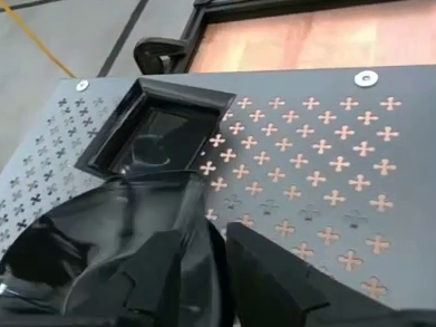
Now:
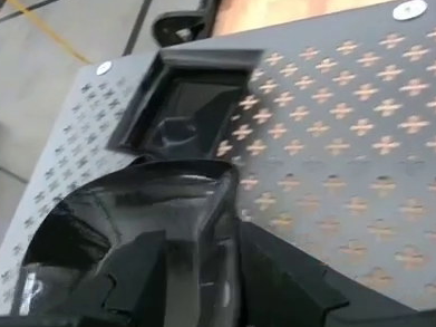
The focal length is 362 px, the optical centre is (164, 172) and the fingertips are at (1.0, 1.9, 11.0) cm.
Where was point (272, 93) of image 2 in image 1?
[239, 135]
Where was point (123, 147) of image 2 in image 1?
[91, 167]
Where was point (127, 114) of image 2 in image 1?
[100, 134]
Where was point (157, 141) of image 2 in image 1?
[127, 163]
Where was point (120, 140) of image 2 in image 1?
[90, 159]
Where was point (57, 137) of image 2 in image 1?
[27, 147]
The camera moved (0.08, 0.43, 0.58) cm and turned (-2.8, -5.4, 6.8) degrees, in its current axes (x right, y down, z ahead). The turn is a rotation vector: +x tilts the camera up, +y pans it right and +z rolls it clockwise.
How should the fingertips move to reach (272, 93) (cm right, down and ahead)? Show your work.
Match in image 1: (239, 135)
Lens distortion: small
With the camera's turn undone = (239, 135) rotated by (2.8, 5.4, -6.8) degrees = (270, 105)
Shift in y = 105 - 93 = 12 px
Pixels from centre = 105 - 172 = -67 px
Depth = (focal length * move down - pixels from centre * move ahead) / shift = (362 * 0.43 - (-67) * 0.58) / 12 = (155.66 - (-38.86)) / 12 = 194.52 / 12 = 16.2 cm
Right of the camera = (x - centre x) * depth / focal length = (272 - 164) * 16.2 / 362 = 4.8 cm
Down from the camera = (y - centre y) * depth / focal length = (93 - 172) * 16.2 / 362 = -3.5 cm
Offset = (right, down, depth) - fingertips = (4.8, -3.5, 16.2) - (1.0, 1.9, 11.0) = (3.8, -5.4, 5.2) cm
Between the fingers? no
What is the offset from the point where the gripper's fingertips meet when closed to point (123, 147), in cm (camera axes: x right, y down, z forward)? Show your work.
Match in image 1: (91, 167)
Lens distortion: small
With the camera's turn undone = (91, 167) rotated by (2.8, 5.4, -6.8) degrees = (125, 156)
Shift in y = 156 - 147 = 9 px, too small to triangulate
Depth ≈ 18.4 cm
Right of the camera = (x - centre x) * depth / focal length = (123 - 164) * 18.4 / 362 = -2.1 cm
Down from the camera = (y - centre y) * depth / focal length = (147 - 172) * 18.4 / 362 = -1.3 cm
Offset = (right, down, depth) - fingertips = (-2.1, -1.3, 18.4) - (1.0, 1.9, 11.0) = (-3.1, -3.2, 7.4) cm
Between the fingers? no
